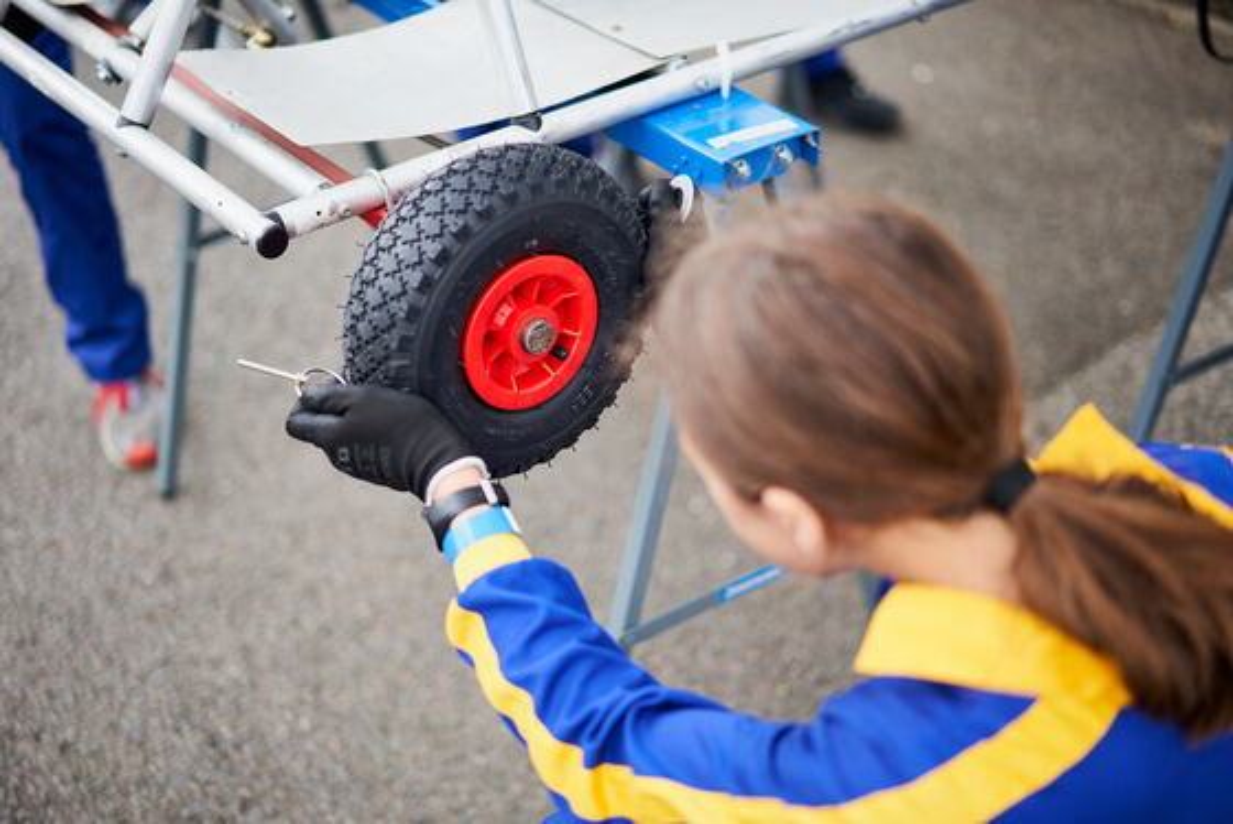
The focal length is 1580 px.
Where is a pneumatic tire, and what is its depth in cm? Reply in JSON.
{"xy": [503, 298], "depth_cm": 117.9}
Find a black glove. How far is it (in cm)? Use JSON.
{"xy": [377, 435], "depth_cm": 112.6}
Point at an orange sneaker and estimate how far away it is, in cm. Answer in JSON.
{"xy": [131, 419], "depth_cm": 230.4}
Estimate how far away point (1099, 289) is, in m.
2.760
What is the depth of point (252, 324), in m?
2.627
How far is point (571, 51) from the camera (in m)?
1.410
